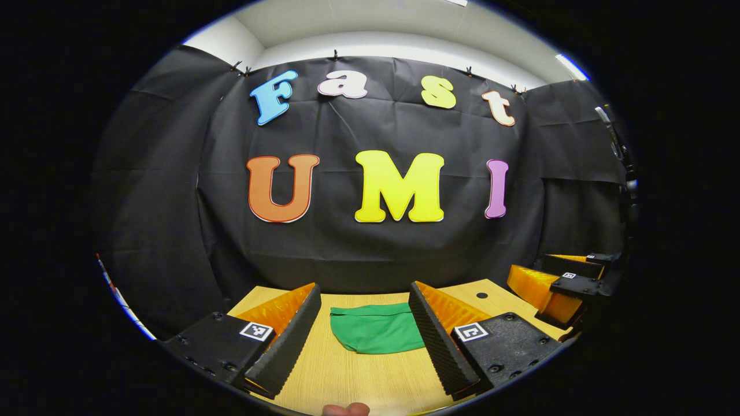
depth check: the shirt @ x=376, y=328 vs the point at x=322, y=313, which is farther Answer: the point at x=322, y=313
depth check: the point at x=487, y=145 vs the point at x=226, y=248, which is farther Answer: the point at x=487, y=145
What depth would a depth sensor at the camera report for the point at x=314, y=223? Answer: 24.2 inches
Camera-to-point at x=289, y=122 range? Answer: 23.7 inches
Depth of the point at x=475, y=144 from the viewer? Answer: 26.6 inches
